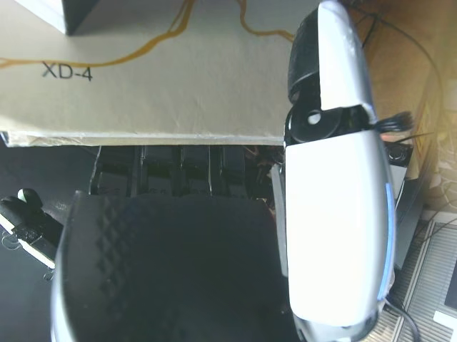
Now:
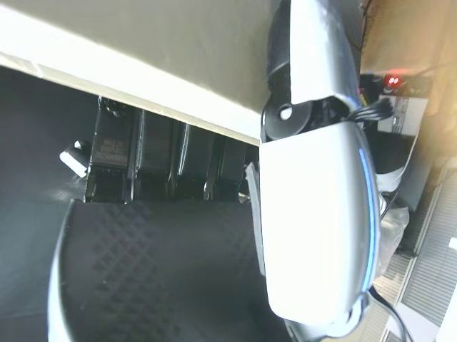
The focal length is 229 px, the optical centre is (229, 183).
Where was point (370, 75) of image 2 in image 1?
hidden
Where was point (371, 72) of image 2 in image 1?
hidden
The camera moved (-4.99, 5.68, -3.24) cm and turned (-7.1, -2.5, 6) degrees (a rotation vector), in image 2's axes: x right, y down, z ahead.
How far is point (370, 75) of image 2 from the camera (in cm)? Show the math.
Same point in image 1: hidden, so can't triangulate
Estimated depth ≈ 56.6 cm
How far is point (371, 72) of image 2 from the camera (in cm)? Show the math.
Same point in image 1: hidden, so can't triangulate
Estimated depth ≈ 56.2 cm
